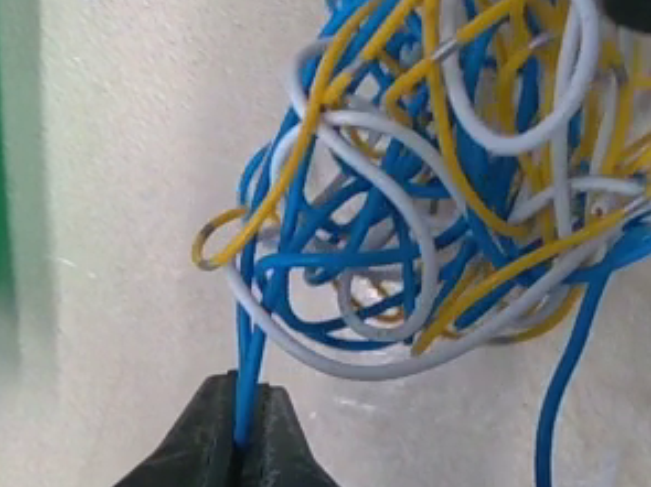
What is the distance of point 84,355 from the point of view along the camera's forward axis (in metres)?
0.21

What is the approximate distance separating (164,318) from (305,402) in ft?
0.13

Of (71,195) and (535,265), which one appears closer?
(535,265)

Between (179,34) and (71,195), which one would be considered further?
(71,195)

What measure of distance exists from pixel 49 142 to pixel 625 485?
0.15m

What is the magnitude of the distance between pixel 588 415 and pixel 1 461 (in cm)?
15.9

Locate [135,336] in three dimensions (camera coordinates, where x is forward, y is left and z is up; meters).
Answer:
(0.206, 0.046, -0.022)

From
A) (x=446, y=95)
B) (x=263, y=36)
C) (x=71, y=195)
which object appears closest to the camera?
(x=446, y=95)

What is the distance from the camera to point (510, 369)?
0.18 metres

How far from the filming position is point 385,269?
0.490 ft

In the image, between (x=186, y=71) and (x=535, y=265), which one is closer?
(x=535, y=265)

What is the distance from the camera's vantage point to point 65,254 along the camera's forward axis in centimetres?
20.5

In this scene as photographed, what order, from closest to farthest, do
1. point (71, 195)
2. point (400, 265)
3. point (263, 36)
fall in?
point (400, 265)
point (263, 36)
point (71, 195)

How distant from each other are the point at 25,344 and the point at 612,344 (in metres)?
0.14

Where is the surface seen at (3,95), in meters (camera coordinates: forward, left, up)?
(0.196, 0.074, 0.034)

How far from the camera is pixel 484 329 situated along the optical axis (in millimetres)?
131

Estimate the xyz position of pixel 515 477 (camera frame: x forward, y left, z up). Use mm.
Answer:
(184, -40, -50)

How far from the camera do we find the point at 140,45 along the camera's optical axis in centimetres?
18.0

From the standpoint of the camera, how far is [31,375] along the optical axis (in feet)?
0.73

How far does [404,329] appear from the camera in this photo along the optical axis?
133mm

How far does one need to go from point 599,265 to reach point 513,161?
2.4cm

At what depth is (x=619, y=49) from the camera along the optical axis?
0.469 feet
